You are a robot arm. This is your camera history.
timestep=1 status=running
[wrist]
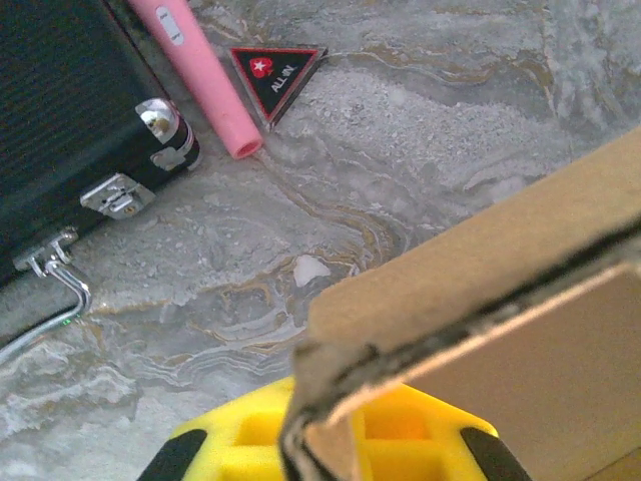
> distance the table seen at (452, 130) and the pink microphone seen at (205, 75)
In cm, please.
15.7 centimeters
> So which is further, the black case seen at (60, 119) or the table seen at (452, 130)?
The table
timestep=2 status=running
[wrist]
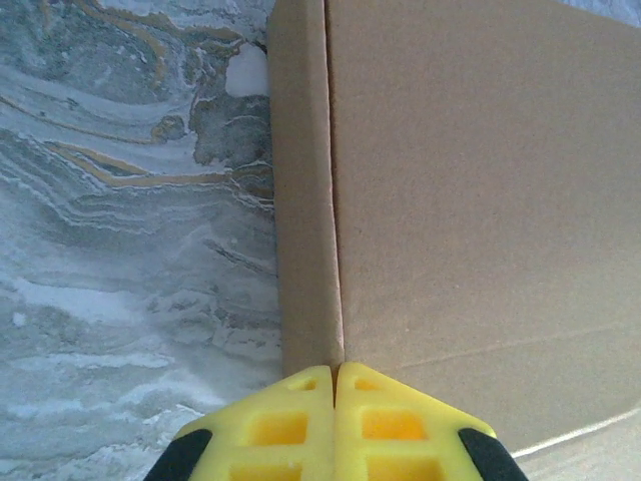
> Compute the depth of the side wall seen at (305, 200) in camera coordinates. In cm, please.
10.7 centimeters
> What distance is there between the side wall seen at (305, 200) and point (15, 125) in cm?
6.8 centimeters
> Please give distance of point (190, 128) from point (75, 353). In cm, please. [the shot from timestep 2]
6.4 centimeters
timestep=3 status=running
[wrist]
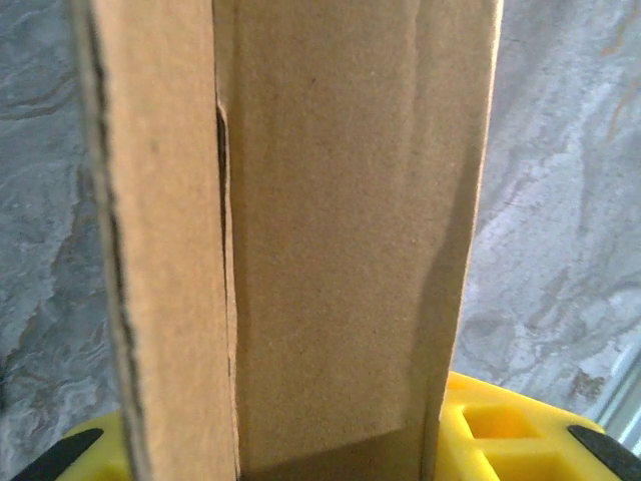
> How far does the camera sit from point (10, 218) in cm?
20.5 centimeters
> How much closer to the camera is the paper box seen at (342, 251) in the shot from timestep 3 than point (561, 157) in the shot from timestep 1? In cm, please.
18.8 centimeters
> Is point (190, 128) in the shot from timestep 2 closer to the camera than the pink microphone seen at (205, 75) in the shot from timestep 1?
Yes
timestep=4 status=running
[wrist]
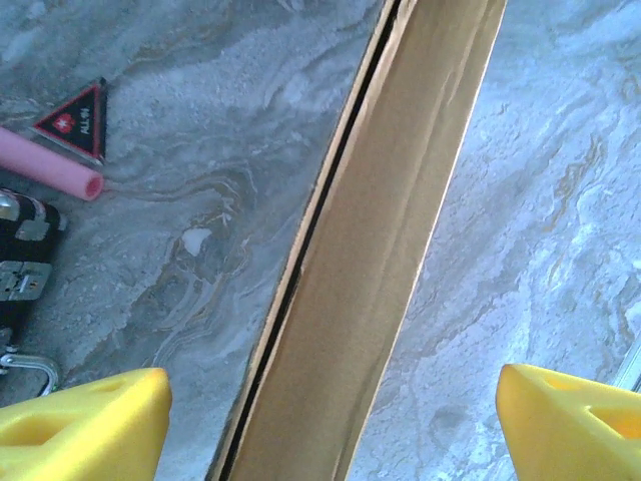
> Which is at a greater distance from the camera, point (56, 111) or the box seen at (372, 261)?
Point (56, 111)
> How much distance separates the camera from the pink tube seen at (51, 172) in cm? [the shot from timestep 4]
27.3 centimeters
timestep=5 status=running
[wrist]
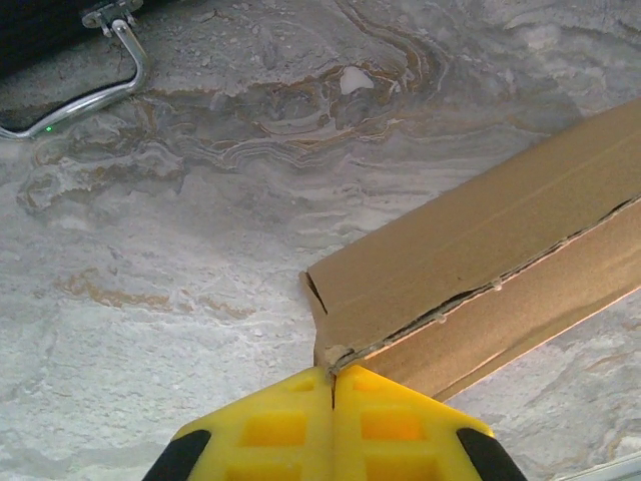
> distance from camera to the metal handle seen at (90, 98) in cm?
23.8 centimeters
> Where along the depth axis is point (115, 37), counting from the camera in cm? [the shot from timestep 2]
9.8 centimeters
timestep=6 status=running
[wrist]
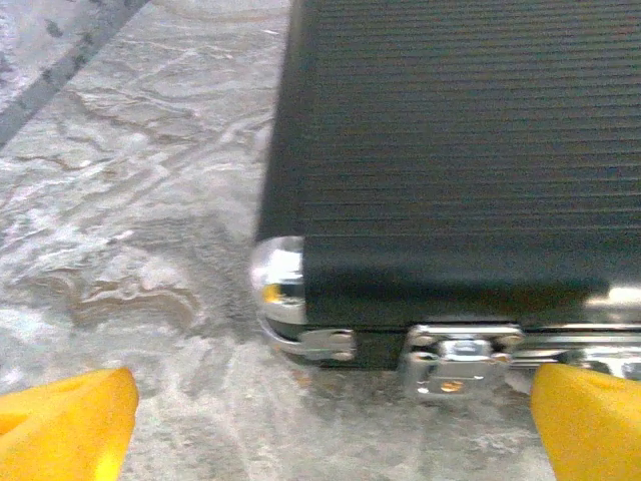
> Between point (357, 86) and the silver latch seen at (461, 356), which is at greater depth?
Point (357, 86)
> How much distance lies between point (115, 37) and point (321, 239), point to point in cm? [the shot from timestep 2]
7.2 centimeters
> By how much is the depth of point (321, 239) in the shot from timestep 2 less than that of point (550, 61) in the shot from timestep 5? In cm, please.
16.2 centimeters
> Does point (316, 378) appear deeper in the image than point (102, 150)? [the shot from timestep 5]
No
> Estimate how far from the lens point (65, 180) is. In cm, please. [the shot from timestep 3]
19.9 centimeters
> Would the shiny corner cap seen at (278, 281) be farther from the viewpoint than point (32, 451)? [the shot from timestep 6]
Yes
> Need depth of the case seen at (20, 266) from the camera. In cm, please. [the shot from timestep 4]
25.2 centimeters
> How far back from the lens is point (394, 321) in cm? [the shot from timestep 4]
12.7 centimeters
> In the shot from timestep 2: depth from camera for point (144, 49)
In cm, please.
10.2 centimeters
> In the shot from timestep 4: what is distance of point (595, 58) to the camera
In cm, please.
27.7 centimeters
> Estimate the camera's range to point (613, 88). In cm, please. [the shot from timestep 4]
27.3 centimeters
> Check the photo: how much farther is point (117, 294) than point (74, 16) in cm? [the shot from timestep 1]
4.2 centimeters
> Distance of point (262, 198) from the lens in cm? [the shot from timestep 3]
5.7 centimeters
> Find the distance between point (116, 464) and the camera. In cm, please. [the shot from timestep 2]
9.5 centimeters
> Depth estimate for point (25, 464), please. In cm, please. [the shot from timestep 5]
24.0 centimeters
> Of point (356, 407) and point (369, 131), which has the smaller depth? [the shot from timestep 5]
Point (356, 407)
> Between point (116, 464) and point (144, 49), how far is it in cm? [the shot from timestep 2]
10.5 centimeters
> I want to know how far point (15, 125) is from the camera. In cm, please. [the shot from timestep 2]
8.5 centimeters
